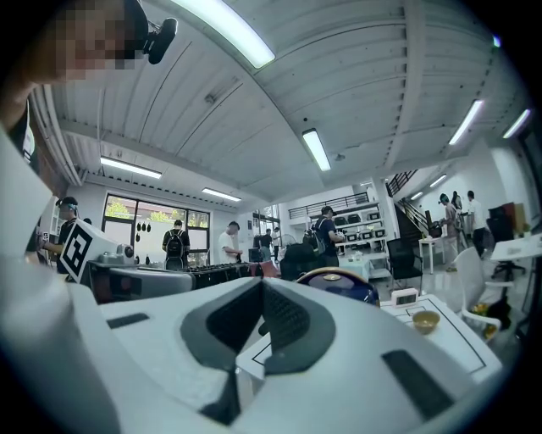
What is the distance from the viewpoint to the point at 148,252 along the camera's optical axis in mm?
2834

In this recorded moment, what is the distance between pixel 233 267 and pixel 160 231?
3.157 m

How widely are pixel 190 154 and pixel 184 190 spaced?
5.492 ft

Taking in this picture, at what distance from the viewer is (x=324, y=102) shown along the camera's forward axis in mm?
1247

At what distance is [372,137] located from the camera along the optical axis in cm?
173.5

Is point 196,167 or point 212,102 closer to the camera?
point 212,102

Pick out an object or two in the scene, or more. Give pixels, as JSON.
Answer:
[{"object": "cooker", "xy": [339, 284]}]

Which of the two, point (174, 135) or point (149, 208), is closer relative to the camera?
point (174, 135)

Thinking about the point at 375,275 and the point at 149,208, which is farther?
the point at 149,208

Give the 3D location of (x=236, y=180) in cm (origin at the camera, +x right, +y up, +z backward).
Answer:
(-71.0, 89.0, -314.7)

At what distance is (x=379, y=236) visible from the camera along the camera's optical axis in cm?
225.0

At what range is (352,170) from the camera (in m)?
2.880

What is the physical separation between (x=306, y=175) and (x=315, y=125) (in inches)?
58.88

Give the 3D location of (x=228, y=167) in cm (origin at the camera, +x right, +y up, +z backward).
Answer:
(-77.1, 103.0, -256.2)

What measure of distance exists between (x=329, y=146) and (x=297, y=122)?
0.863m

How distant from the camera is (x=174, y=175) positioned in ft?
8.280

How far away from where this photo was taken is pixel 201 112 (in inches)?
50.30

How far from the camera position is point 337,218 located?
2.894 meters
